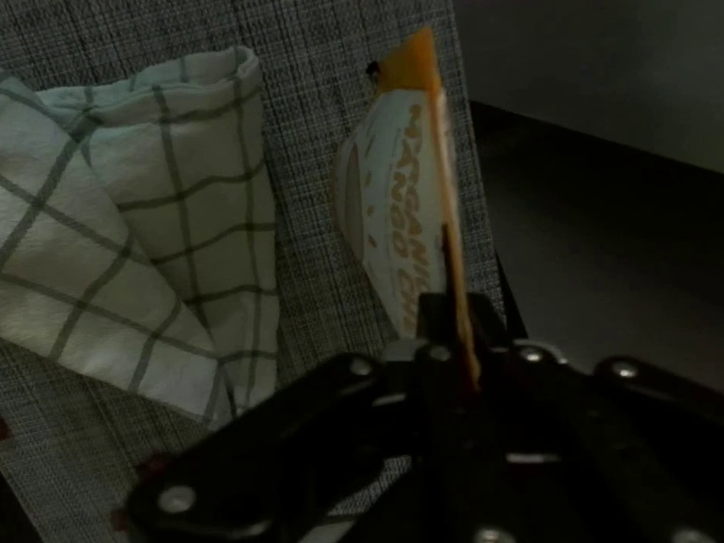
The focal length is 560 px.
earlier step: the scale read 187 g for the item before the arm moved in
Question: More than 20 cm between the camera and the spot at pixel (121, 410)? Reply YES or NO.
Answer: YES

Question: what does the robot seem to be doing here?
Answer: picking up or moving a packet

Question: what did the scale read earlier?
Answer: it read 187 g.

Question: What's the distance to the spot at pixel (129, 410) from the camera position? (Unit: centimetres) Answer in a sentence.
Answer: It's about 35.3 cm away.

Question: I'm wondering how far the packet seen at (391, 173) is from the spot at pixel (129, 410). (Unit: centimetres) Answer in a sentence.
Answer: I'd say 25.8 cm.

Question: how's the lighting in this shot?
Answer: it's very dim, with the lower part and right side almost black.

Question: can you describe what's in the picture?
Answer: a dark gripper is at an orange and white packet on a grey woven mat, with a folded white checked cloth to the left.

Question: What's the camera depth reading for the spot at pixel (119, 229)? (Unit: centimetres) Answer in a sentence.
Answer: The camera is 25.0 cm from the spot at pixel (119, 229).

